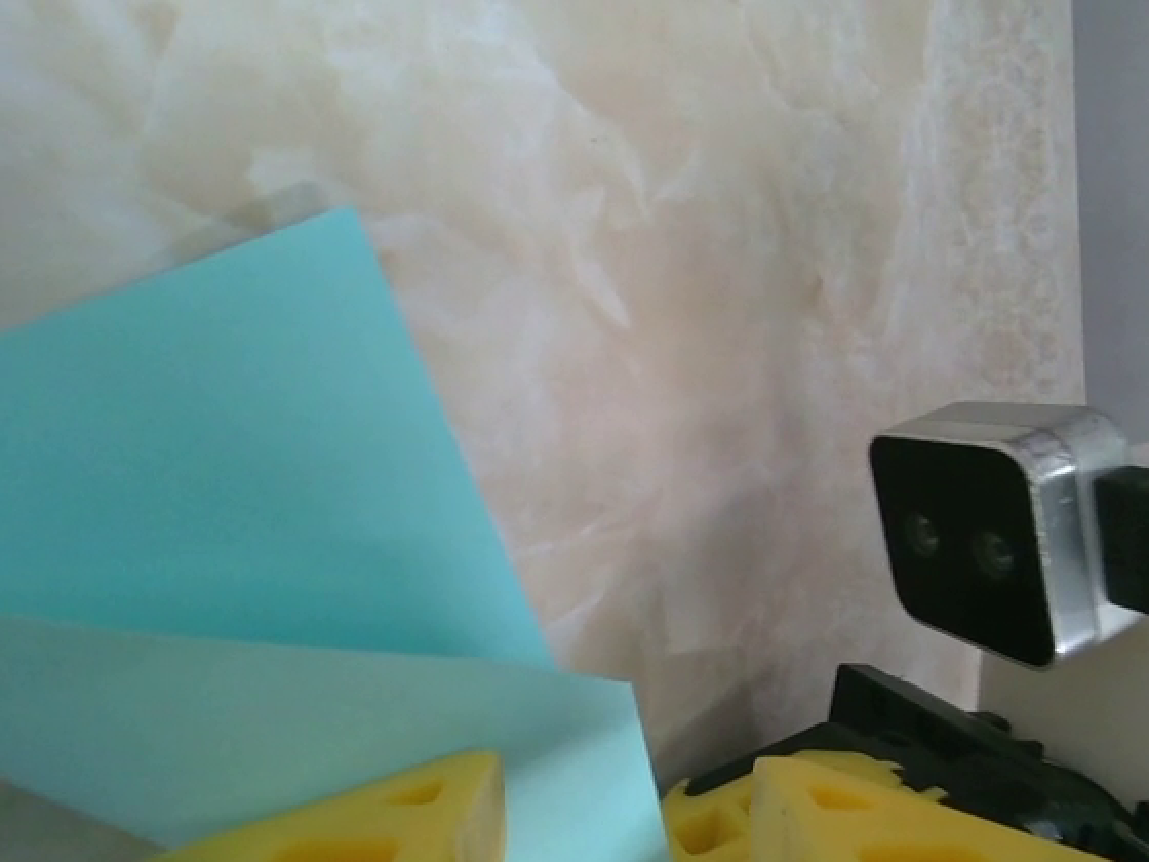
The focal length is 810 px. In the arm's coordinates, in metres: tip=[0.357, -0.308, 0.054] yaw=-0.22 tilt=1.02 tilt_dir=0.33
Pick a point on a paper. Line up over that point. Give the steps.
Paper: at (218, 452)
Where the gripper would land: (421, 738)
Offset right in the picture ≈ -0.032 m
Offset up in the picture ≈ 0.039 m
Picture right, in the arm's axes = (cos(yaw), sin(yaw)) = (cos(-0.22), sin(-0.22)) = (0.976, -0.218)
Picture up, in the arm's axes = (-sin(yaw), cos(yaw)) = (0.218, 0.976)
Move = offset right × picture right + offset up × picture up = -0.032 × (0.976, -0.218) + 0.039 × (0.218, 0.976) = (-0.023, 0.045) m
Goal = tip + move = (0.357, -0.308) + (-0.023, 0.045) = (0.334, -0.263) m
Distance to move = √((-0.023)² + 0.045²) = 0.051 m
Already lined up (within 0.02 m)? 0.051 ≥ 0.02, so no
